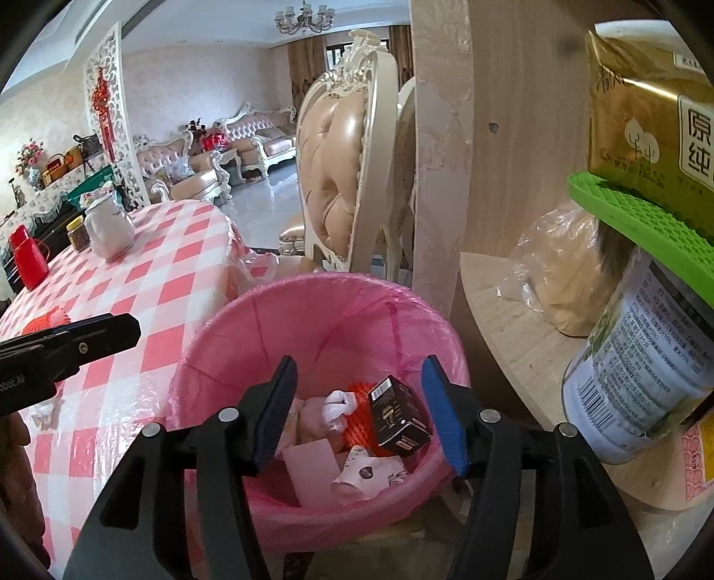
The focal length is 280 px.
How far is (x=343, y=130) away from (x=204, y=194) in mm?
2826

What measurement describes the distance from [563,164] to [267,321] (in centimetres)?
34.2

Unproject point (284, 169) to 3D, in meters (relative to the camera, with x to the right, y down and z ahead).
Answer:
(-1.259, -2.089, 4.133)

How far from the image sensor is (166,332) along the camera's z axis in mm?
256

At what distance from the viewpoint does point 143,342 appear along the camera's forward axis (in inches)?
9.61

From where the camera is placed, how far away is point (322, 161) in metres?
0.479

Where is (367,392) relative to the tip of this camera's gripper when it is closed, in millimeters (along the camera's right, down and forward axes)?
(8, 84, 195)

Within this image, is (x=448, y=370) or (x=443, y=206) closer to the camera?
(x=448, y=370)

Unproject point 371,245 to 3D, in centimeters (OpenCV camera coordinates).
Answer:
(1.8, -8.1, 44.5)

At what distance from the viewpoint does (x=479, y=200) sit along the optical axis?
0.248 metres

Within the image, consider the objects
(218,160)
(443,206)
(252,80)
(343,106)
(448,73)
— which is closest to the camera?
(448,73)

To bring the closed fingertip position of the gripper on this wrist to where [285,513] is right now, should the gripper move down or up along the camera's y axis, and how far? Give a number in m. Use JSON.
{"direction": "down", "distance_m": 0.085}

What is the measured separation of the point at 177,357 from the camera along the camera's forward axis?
0.227m

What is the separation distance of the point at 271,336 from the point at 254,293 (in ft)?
0.190

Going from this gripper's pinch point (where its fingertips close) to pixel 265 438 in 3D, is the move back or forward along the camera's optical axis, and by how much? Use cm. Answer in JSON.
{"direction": "back", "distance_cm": 6.0}

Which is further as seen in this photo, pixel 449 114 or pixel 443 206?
pixel 443 206

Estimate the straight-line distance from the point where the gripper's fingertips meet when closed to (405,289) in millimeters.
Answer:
144

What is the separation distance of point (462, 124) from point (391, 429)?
30.5 cm

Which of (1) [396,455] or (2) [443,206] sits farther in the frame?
(2) [443,206]

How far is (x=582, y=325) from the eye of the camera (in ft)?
0.535

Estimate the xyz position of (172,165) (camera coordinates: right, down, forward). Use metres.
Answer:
(-2.168, -1.493, 2.382)

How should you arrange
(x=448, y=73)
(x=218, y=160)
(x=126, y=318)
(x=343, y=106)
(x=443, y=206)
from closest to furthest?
(x=126, y=318) < (x=448, y=73) < (x=443, y=206) < (x=343, y=106) < (x=218, y=160)

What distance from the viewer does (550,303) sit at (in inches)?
7.29

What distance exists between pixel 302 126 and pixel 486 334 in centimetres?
72.7

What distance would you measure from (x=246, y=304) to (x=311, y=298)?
72 mm

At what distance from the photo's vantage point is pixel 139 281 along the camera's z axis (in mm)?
350

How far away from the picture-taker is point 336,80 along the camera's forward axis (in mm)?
513
